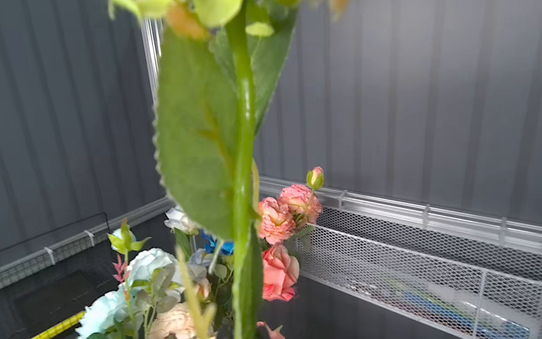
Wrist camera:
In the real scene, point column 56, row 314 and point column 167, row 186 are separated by 67 cm, point to point.
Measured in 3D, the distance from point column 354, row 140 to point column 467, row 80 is 18 cm.
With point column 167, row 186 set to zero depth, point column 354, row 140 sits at 48 cm.
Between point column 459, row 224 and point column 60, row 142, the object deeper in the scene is point column 60, row 142.
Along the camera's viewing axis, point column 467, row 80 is 45 cm out.
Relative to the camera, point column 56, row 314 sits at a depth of 55 cm.
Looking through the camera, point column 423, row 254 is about 50 cm away.
